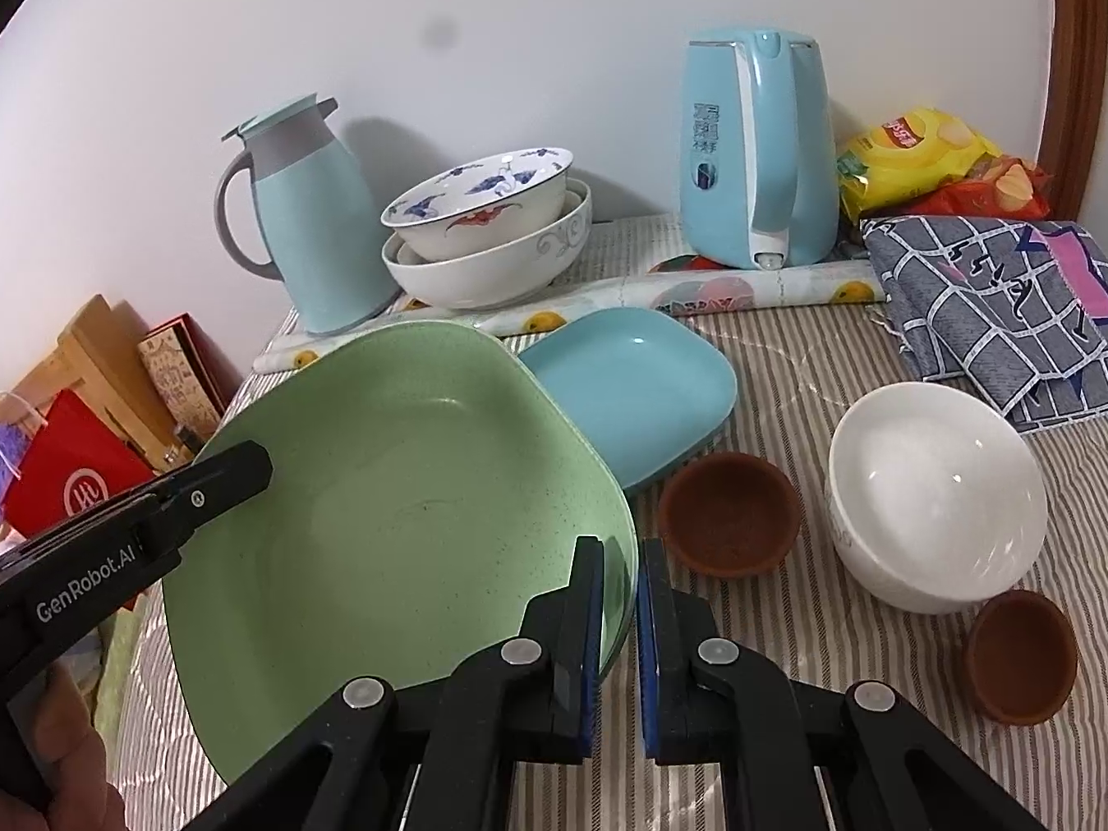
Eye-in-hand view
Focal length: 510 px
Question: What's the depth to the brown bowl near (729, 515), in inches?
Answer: Relative to the camera, the brown bowl near (729, 515) sits at a depth of 10.3 inches.

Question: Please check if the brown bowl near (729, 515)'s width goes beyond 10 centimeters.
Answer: no

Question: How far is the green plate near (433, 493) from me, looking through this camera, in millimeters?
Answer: The green plate near (433, 493) is at a depth of 161 millimeters.

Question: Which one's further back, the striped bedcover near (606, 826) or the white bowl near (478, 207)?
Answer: From the camera's viewpoint, the farther of the striped bedcover near (606, 826) and the white bowl near (478, 207) is the white bowl.

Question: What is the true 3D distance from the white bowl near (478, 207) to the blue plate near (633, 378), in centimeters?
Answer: The estimated distance from the blue plate near (633, 378) to the white bowl near (478, 207) is 17.0 centimeters.

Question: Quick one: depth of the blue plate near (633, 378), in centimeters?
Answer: Measured from the camera, the blue plate near (633, 378) is 34.4 centimeters away.

